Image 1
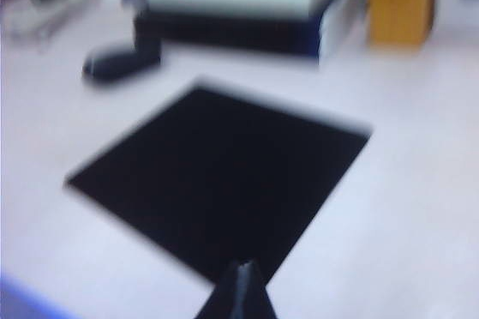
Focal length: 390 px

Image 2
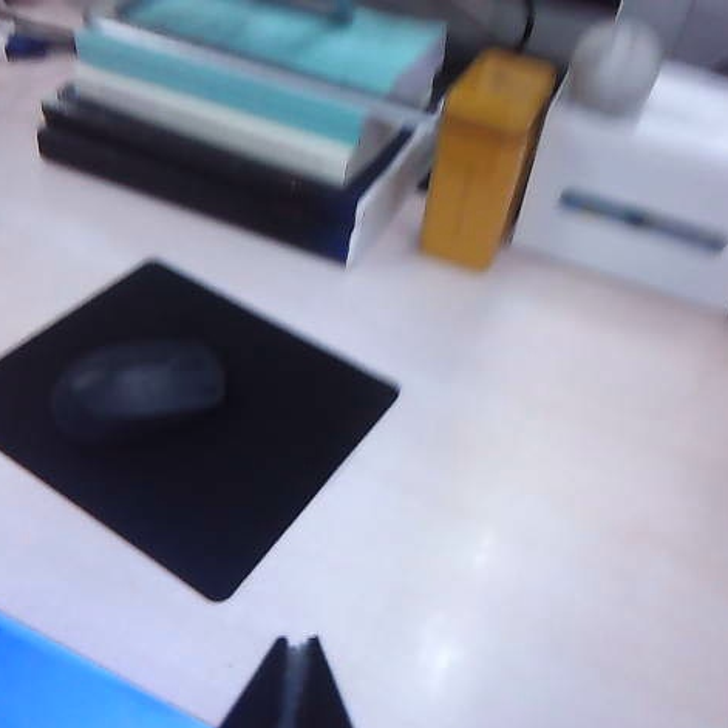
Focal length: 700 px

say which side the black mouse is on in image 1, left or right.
left
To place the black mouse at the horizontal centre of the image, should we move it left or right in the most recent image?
right
